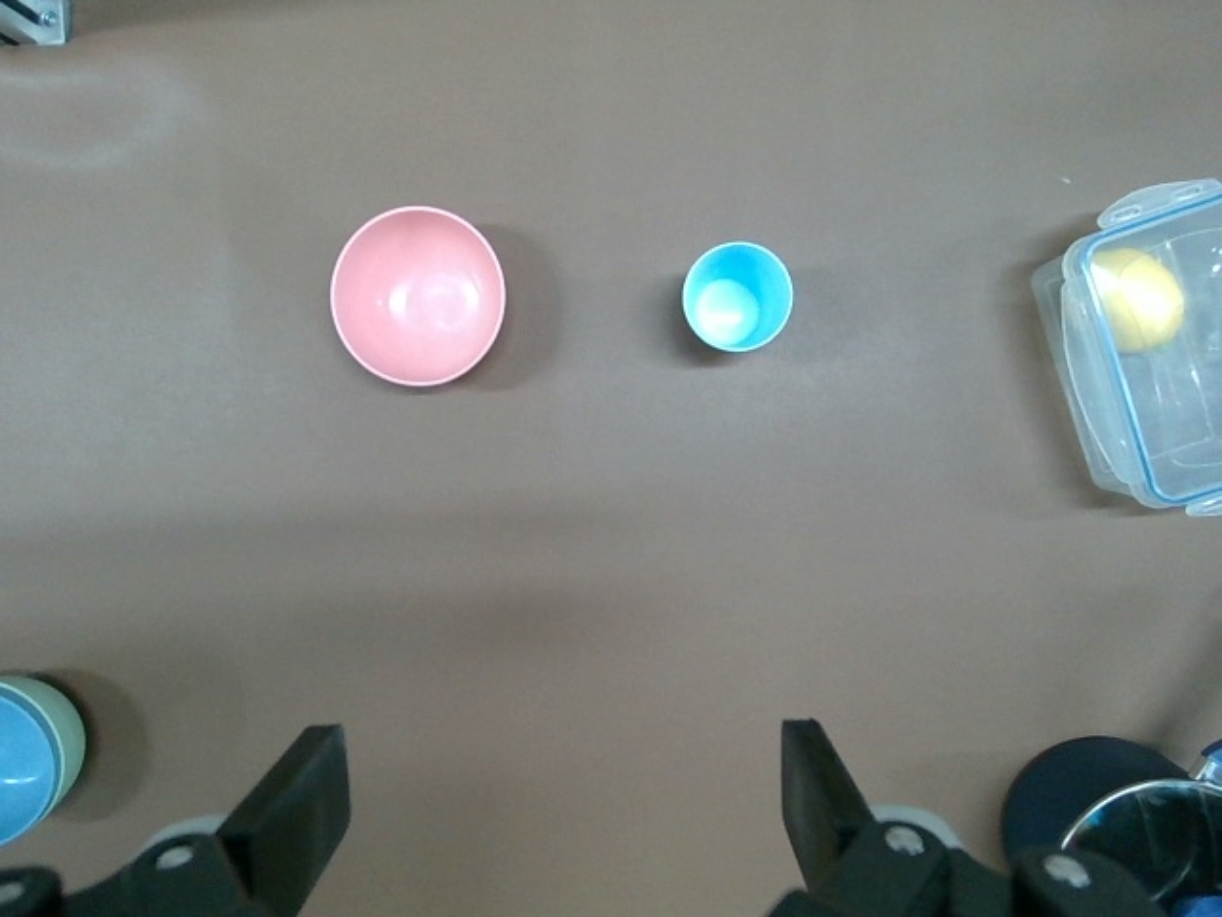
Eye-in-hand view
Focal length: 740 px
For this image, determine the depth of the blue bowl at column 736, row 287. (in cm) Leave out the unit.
58.3

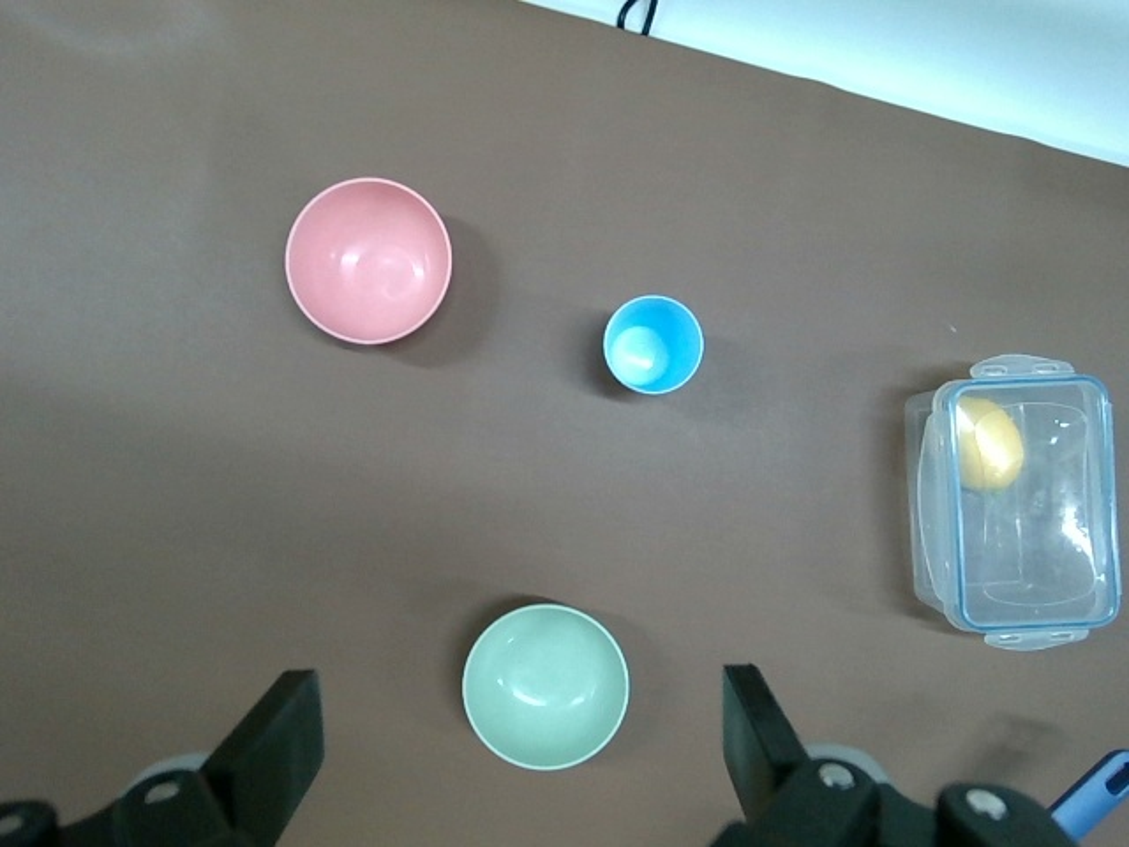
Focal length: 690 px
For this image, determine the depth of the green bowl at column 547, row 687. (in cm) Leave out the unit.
59.7

